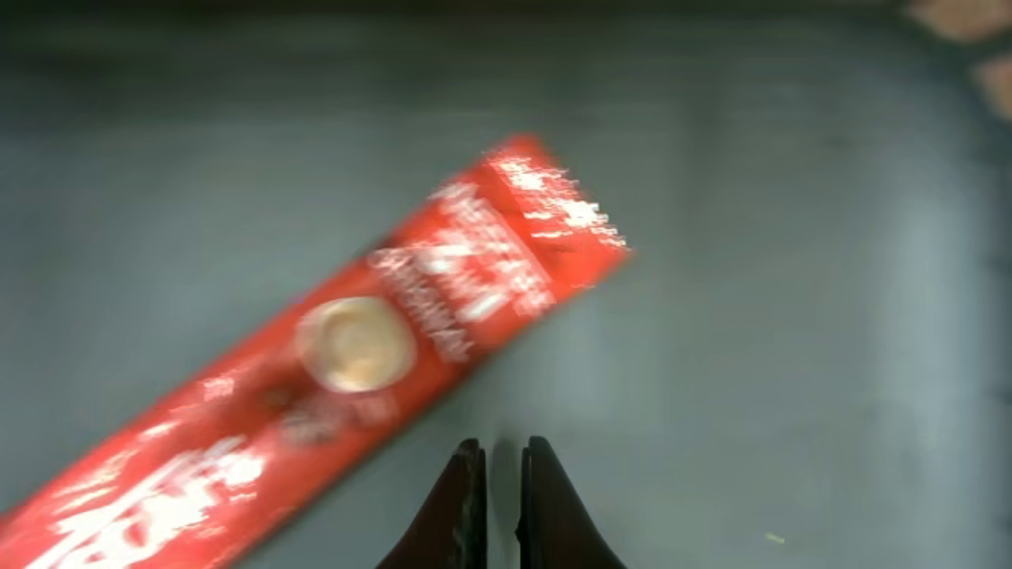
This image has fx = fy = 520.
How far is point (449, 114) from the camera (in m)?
0.104
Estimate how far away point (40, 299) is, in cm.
9.0
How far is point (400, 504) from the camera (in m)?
0.106
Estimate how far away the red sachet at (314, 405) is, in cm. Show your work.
True size ≈ 3.0 cm
Endpoints: (258, 331), (357, 462)
Apparent size = √((357 - 258)² + (462 - 331)²) = 164 px
Depth = focal length · true size / apparent size = 520 · 3.0 / 164 = 9.5 cm
